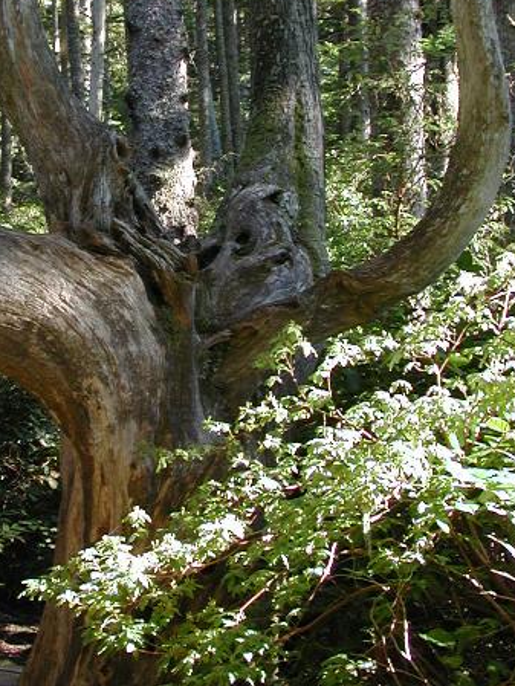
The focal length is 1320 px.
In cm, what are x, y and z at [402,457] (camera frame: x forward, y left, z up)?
(396, -42, -33)

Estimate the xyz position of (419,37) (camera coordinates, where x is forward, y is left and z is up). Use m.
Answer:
(9.76, -1.21, 2.27)

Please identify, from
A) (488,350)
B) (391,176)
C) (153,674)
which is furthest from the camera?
(391,176)

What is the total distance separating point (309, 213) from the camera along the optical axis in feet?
22.3

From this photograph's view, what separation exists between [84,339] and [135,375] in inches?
10.9

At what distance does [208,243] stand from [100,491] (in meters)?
1.47

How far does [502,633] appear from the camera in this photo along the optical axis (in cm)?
513

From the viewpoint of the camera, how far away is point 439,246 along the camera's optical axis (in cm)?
579

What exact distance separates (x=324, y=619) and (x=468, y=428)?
4.66 feet

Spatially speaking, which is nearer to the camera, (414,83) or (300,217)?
(300,217)

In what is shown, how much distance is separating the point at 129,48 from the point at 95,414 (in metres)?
5.31

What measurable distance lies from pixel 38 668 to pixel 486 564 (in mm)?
2286

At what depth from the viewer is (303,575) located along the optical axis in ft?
14.8

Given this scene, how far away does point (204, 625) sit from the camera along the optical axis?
193 inches

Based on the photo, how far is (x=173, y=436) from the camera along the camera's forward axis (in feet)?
18.0

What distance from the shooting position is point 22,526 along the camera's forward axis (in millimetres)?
8656

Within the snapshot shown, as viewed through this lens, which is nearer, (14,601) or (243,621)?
(243,621)

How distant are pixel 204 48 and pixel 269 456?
21.2 metres

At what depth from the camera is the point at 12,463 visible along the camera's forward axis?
9391 millimetres

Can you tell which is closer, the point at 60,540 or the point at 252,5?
the point at 60,540

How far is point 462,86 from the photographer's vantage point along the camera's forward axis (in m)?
5.94

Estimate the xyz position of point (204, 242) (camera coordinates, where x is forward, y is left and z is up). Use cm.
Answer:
(648, 26, 50)

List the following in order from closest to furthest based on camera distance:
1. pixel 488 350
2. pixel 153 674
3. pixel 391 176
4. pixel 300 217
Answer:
pixel 488 350
pixel 153 674
pixel 300 217
pixel 391 176
